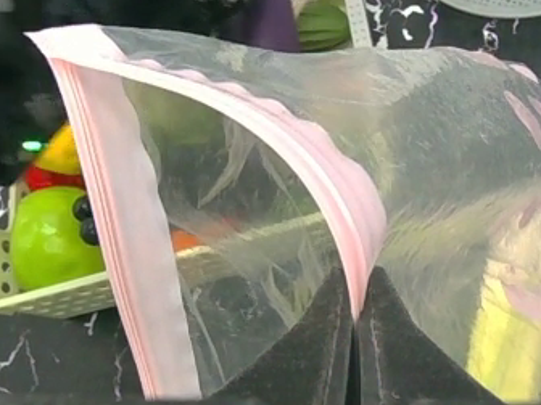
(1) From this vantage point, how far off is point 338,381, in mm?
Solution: 87 mm
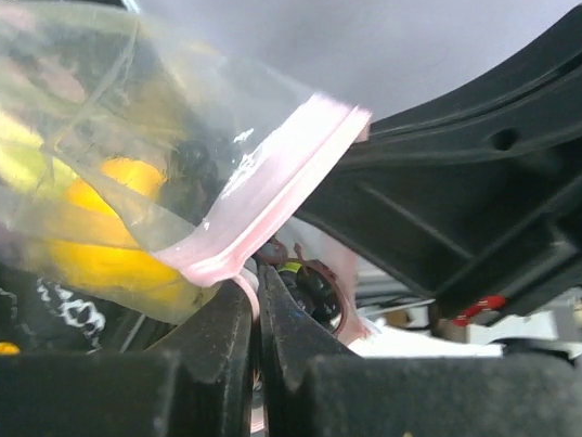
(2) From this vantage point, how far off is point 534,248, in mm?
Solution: 152 mm
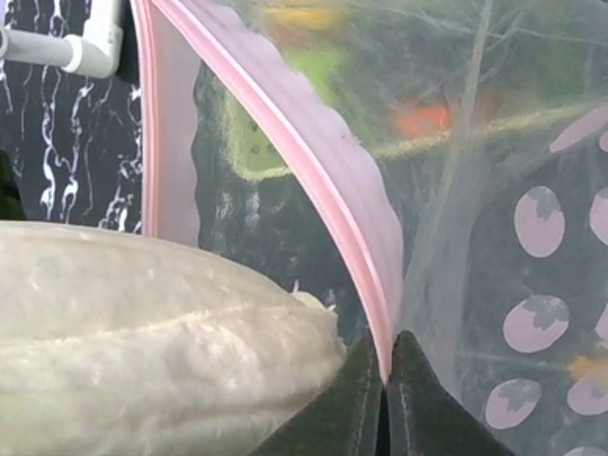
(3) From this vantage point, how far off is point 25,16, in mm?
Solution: 787 mm
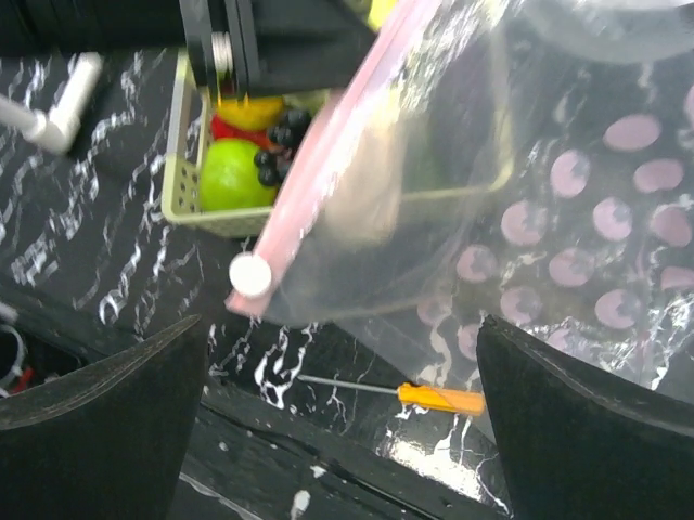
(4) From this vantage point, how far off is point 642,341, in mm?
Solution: 358 mm
